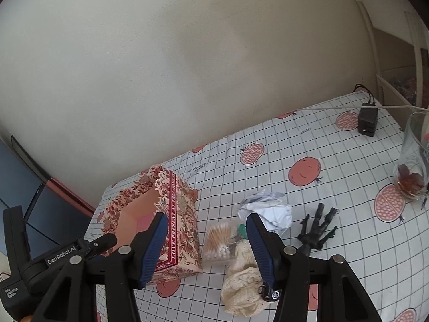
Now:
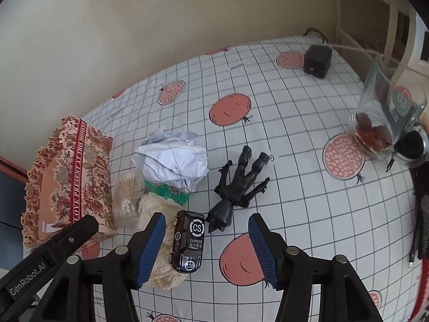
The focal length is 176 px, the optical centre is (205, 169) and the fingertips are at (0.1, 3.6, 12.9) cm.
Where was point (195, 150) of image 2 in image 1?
[287, 208]
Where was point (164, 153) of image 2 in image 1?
[267, 210]
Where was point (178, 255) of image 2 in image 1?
[266, 287]
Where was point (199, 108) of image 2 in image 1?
[279, 170]
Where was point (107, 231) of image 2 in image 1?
[195, 269]
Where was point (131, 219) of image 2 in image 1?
[224, 260]
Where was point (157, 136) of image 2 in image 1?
[257, 196]
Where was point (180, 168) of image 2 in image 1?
[277, 221]
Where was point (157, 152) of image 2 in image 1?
[262, 210]
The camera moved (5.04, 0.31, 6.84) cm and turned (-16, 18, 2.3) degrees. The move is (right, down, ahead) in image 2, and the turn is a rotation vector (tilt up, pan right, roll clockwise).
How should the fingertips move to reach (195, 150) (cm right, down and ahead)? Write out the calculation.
Same point in image 1: (287, 208)
Lens distortion: too large to triangulate
Depth ≈ 18.7 cm
Right of the camera = (x − centre x) × depth ÷ focal length = (195 − 205) × 18.7 ÷ 176 = -1.1 cm
Down from the camera = (y − centre y) × depth ÷ focal length = (150 − 169) × 18.7 ÷ 176 = -2.0 cm
From the fingertips = (right, down, depth) − fingertips = (-1.1, -2.0, 18.7) − (0.1, 3.6, 12.9) = (-1.2, -5.6, 5.8) cm
Between the fingers? no
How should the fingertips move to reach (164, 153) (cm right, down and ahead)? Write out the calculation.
Same point in image 1: (267, 210)
Lens distortion: too large to triangulate
Depth ≈ 17.0 cm
Right of the camera = (x − centre x) × depth ÷ focal length = (164 − 205) × 17.0 ÷ 176 = -4.0 cm
Down from the camera = (y − centre y) × depth ÷ focal length = (153 − 169) × 17.0 ÷ 176 = -1.5 cm
From the fingertips = (right, down, depth) − fingertips = (-4.0, -1.5, 17.0) − (0.1, 3.6, 12.9) = (-4.1, -5.1, 4.1) cm
Between the fingers? no
